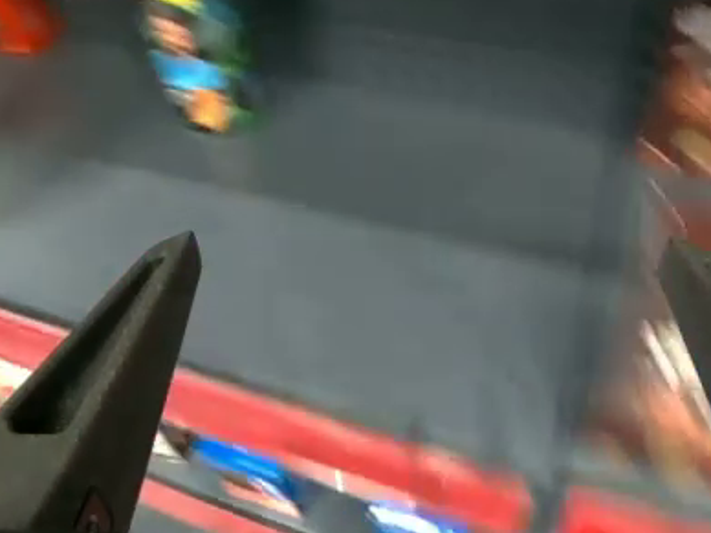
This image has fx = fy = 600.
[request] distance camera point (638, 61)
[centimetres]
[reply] about 43.9 cm
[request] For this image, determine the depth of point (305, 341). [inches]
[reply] about 15.1 in
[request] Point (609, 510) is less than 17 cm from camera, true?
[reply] no
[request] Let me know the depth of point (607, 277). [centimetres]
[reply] about 39.6 cm
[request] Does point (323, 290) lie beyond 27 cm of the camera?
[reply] yes
